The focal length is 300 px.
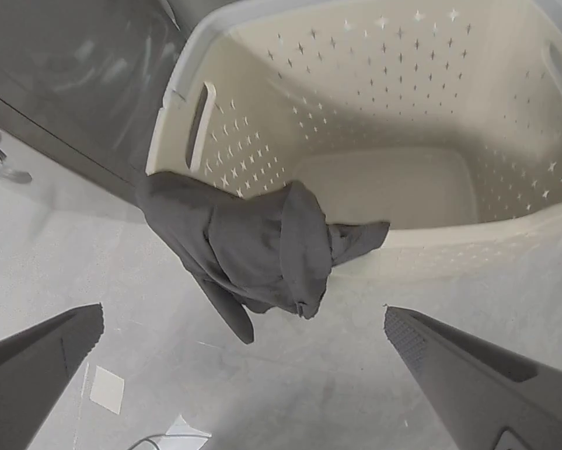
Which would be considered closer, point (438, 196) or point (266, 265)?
point (266, 265)

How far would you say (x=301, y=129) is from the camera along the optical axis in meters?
0.506

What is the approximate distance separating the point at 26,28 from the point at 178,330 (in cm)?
57.8

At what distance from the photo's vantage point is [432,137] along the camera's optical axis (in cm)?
48.1

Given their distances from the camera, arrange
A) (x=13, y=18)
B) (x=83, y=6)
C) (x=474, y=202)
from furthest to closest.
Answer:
(x=474, y=202) → (x=83, y=6) → (x=13, y=18)

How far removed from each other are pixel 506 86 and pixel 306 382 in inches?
20.14

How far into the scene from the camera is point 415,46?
1.032 feet

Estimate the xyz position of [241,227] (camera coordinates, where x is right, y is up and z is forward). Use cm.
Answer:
(-2.7, -0.2, 21.2)

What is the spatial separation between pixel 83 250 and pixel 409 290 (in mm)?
772

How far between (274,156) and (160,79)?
27.3 centimetres

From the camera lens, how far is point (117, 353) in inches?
23.89

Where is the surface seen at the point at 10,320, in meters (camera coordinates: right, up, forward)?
(-0.836, -0.356, 0.741)

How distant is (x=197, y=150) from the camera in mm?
314

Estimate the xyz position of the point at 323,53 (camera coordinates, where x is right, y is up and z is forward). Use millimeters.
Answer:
(59, 211, 342)

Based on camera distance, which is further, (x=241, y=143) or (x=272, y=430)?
(x=272, y=430)

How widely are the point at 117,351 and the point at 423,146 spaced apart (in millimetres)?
748

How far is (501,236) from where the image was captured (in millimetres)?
188

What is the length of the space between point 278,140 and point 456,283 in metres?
0.374

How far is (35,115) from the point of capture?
28.8 centimetres

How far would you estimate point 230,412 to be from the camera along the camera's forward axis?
0.511m

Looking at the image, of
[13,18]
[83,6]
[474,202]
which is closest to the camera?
[13,18]

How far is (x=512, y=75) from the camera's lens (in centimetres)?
28.1

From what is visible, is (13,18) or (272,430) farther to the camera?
(272,430)
